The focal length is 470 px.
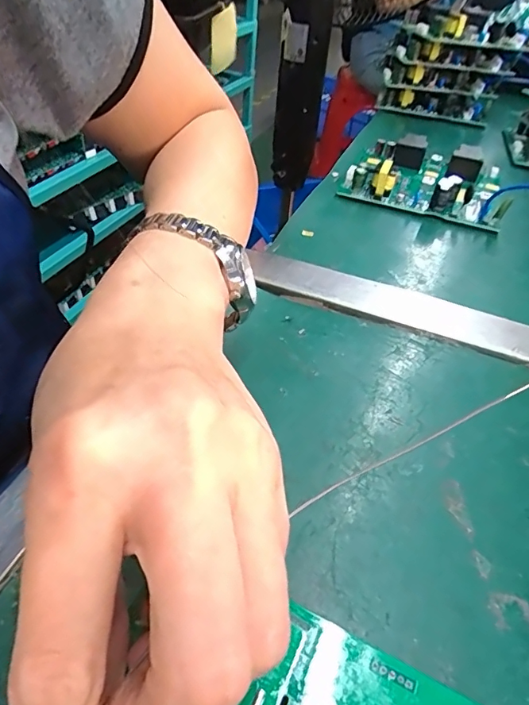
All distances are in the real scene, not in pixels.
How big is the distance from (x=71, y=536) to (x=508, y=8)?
91.5cm

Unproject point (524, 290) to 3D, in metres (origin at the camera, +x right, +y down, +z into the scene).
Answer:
(0.179, -0.042, 0.319)

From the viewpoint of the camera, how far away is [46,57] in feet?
0.662

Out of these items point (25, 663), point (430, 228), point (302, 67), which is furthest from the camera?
point (302, 67)

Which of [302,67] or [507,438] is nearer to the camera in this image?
[507,438]

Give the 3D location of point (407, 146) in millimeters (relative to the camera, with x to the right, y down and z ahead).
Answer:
(133, -192, 433)

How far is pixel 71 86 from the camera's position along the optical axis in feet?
0.695

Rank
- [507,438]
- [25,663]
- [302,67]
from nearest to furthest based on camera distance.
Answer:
[25,663]
[507,438]
[302,67]

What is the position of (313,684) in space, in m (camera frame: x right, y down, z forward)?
(0.014, 0.095, 0.133)

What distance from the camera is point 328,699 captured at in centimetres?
13.1

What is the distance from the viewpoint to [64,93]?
0.214m

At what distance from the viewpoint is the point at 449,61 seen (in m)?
0.538

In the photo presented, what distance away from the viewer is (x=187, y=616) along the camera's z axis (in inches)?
3.28

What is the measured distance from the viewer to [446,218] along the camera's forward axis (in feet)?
1.214

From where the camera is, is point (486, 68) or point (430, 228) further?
point (486, 68)

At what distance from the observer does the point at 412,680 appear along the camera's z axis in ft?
0.444

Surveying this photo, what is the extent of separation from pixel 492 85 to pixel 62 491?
2.079 feet

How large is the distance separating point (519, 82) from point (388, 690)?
2.012 feet

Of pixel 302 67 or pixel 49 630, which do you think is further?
pixel 302 67

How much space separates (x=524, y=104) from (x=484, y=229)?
0.795 ft

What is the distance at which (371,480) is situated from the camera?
20.6cm

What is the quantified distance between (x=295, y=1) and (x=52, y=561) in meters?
0.754
